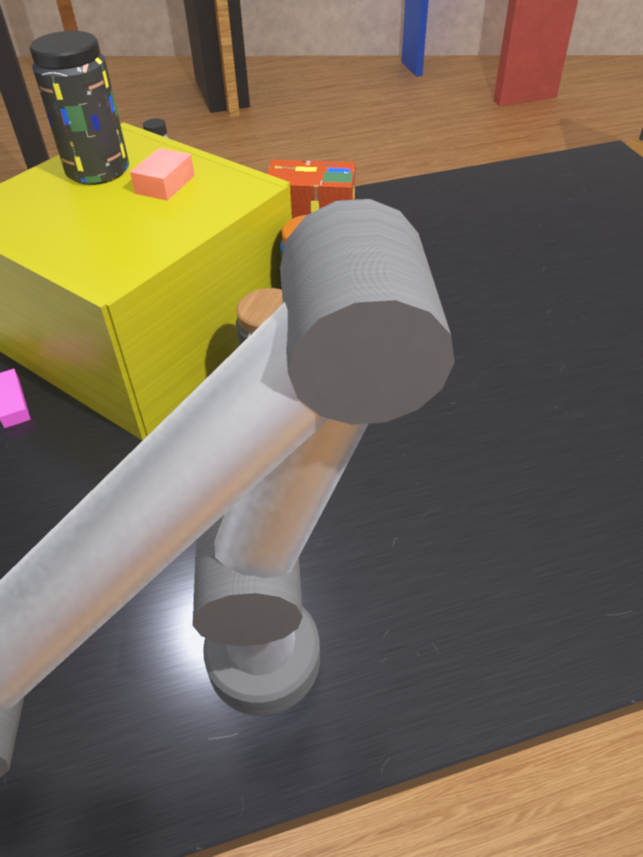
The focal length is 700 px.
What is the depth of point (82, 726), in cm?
57.1
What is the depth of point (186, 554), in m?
0.680
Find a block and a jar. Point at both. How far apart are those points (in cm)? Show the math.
Block: at (162, 174), depth ≈ 75.9 cm
Jar: at (79, 106), depth ≈ 73.1 cm
Difference across the image ≈ 10.0 cm
Depth difference = 75.9 - 73.1 = 2.8 cm
Total distance = √(difference across the image² + depth difference²) = √(10.0² + 2.8²) = 10.4 cm
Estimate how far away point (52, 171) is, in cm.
82.4
